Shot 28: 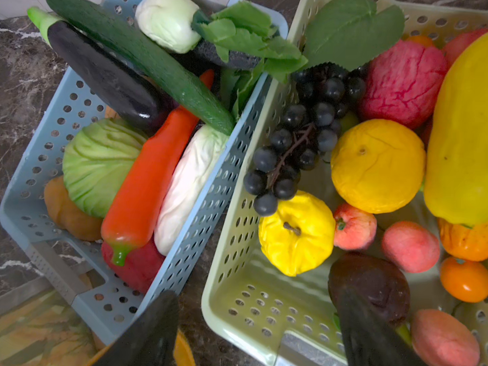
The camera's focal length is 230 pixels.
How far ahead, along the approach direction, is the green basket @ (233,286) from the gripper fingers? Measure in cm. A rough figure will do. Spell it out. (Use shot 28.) Eight centimetres.
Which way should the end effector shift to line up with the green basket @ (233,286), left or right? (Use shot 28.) Left.
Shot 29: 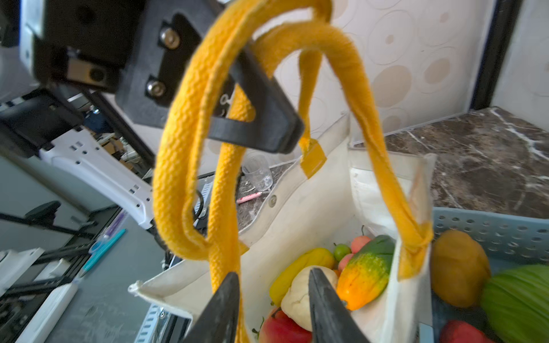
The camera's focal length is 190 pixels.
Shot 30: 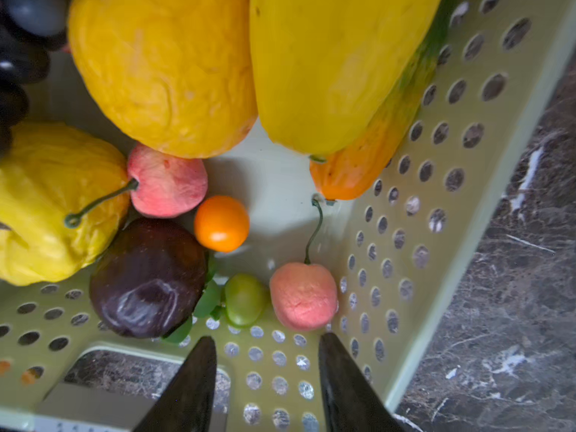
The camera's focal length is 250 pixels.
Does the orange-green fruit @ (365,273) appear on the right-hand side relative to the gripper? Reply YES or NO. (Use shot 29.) YES.
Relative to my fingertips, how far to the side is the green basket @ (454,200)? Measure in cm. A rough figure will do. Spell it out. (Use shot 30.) Seven centimetres to the right.
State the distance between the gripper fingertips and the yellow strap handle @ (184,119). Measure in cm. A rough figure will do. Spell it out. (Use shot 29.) Eight centimetres.
